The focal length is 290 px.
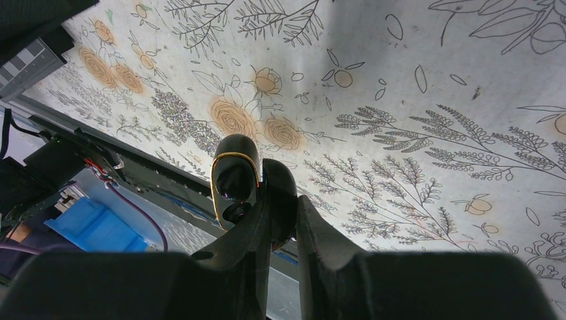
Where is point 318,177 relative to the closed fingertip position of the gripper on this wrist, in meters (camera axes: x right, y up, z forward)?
(0.024, 0.009, 0.057)

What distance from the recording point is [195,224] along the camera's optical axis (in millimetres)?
443

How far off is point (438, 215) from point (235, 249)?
0.473ft

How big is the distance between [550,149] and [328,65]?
9.8 centimetres

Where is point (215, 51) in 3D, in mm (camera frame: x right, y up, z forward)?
(-41, 65, 168)

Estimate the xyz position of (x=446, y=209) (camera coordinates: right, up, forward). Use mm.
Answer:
(93, -26, 166)

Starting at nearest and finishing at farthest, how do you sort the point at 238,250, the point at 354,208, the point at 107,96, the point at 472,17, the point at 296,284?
the point at 238,250 → the point at 472,17 → the point at 354,208 → the point at 107,96 → the point at 296,284

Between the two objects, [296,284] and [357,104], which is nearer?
[357,104]

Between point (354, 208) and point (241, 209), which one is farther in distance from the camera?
point (354, 208)

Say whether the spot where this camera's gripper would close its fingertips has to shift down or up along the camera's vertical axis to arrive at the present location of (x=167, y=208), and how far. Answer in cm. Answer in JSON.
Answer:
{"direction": "down", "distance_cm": 5.4}

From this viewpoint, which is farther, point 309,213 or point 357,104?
point 357,104

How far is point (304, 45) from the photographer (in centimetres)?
13.7

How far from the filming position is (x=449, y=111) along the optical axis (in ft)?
0.41

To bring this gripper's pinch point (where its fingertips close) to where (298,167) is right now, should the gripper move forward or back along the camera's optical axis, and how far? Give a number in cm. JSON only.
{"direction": "forward", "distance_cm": 6.1}

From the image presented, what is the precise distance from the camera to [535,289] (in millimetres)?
31

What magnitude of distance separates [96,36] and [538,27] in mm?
265

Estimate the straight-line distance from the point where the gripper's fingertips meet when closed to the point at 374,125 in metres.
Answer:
0.06

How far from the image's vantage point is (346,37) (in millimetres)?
123

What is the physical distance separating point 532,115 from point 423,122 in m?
0.04

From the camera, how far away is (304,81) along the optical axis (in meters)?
0.15

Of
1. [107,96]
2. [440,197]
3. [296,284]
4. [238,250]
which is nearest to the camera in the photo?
[238,250]

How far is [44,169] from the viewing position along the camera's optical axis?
0.42 metres

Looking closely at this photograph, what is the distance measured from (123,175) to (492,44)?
48.7 cm

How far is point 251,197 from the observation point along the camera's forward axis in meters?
0.14

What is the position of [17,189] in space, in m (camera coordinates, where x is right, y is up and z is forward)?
(-0.366, -0.035, 0.390)

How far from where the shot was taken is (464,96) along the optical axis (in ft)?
0.38

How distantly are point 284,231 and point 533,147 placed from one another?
11.1cm
